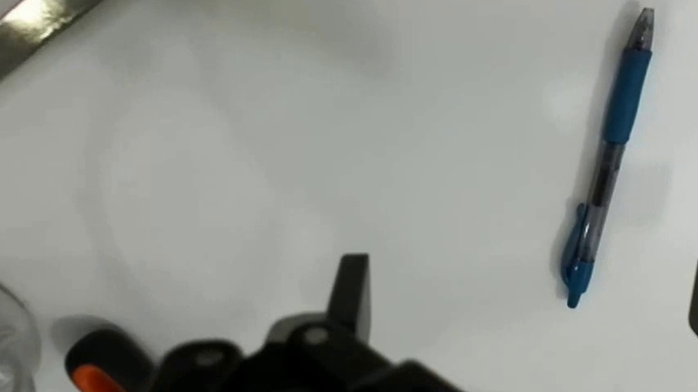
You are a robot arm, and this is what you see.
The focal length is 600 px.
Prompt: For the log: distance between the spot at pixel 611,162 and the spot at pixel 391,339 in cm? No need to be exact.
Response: 15 cm

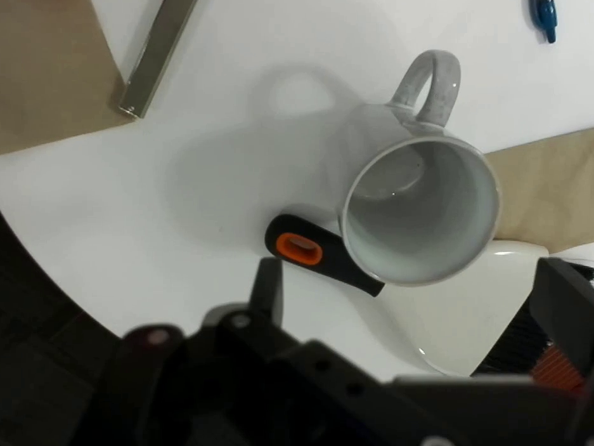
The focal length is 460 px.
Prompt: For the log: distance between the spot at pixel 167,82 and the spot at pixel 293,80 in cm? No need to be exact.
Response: 9 cm

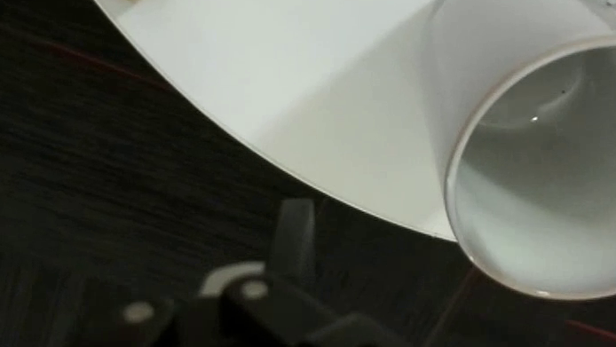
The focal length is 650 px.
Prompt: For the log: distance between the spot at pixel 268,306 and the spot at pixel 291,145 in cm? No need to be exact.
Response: 22 cm

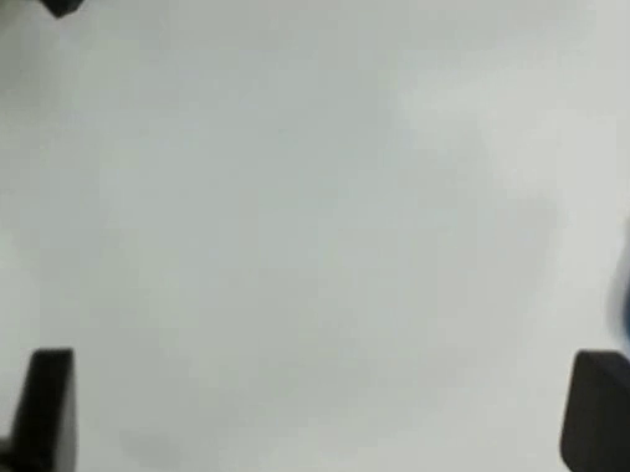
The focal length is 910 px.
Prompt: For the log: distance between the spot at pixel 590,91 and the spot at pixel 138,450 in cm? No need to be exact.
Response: 20 cm

